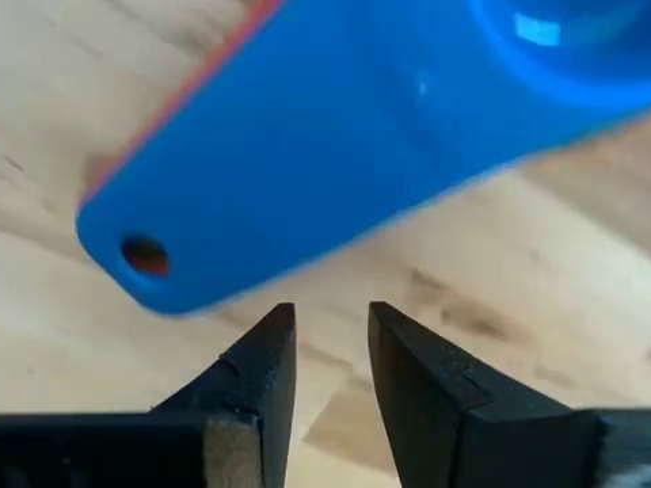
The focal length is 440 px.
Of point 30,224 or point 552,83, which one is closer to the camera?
point 552,83

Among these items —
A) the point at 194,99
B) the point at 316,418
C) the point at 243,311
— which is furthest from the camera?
the point at 316,418

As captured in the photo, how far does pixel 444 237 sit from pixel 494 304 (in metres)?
0.035

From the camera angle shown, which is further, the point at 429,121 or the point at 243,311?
the point at 243,311

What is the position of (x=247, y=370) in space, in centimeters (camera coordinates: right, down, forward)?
(-1.2, 2.0, 6.8)

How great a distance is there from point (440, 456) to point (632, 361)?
15.8cm

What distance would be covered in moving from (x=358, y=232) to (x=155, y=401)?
0.134 metres

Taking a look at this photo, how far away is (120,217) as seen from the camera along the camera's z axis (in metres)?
0.077

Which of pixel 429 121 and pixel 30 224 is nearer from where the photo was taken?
pixel 429 121

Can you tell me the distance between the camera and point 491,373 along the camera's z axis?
0.072 m

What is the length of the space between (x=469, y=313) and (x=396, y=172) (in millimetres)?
113

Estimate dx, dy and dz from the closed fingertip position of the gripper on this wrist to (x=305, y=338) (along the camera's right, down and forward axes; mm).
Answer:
(-11, 16, 55)

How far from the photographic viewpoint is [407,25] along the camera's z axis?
61 mm

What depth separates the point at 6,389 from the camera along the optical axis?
159mm

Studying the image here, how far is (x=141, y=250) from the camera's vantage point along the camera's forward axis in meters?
0.080

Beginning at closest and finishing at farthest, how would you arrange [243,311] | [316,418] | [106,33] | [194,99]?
1. [194,99]
2. [106,33]
3. [243,311]
4. [316,418]

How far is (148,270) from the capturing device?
0.270 feet

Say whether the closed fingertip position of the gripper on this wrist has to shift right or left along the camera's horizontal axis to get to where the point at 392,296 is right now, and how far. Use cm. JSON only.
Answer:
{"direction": "right", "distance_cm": 2.1}

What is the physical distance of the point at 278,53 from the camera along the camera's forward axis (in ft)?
0.203

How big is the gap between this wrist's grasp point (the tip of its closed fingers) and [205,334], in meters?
0.070

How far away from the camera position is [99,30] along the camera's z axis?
119mm

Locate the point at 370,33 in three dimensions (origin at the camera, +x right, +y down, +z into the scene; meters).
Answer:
(0.006, -0.029, 0.061)

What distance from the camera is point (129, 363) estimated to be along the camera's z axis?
0.160 meters

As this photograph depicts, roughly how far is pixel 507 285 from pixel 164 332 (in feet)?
0.414

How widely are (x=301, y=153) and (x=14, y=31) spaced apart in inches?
4.19

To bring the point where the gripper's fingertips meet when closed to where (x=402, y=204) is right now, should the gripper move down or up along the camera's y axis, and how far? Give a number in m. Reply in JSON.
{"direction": "up", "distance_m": 0.026}

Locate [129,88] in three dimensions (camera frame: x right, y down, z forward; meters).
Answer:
(-0.058, -0.046, 0.125)
